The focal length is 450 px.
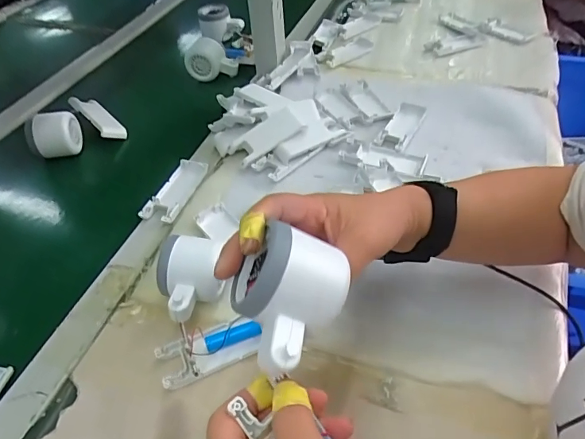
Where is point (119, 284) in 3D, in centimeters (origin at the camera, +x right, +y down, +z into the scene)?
(-17.5, 6.6, 45.8)

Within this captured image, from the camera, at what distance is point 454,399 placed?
1.208 feet

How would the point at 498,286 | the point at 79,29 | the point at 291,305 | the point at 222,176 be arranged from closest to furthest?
the point at 291,305
the point at 498,286
the point at 222,176
the point at 79,29

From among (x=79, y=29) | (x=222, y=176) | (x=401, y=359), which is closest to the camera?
(x=401, y=359)

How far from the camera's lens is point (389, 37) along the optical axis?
797mm

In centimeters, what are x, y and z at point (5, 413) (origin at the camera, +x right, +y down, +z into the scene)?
(-23.7, 16.0, 37.2)

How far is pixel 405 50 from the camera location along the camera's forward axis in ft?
2.485

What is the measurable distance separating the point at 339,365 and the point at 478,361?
121mm

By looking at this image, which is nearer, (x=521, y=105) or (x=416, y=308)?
(x=416, y=308)

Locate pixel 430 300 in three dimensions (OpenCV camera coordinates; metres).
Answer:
(0.134, 0.078, 0.438)

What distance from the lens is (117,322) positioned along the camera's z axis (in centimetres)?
42.6

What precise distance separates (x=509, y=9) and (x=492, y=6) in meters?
0.029

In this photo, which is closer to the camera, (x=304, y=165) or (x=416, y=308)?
(x=416, y=308)

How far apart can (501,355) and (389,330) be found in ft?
0.319

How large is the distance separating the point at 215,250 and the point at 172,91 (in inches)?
17.19

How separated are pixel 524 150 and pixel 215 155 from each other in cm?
39.3

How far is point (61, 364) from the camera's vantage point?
1.312 feet

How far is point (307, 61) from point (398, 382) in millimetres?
488

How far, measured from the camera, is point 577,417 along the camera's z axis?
246 millimetres

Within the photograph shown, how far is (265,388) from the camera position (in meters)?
0.264

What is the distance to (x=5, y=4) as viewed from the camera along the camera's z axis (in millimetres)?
918

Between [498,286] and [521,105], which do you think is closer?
[498,286]

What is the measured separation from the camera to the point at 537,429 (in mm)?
347
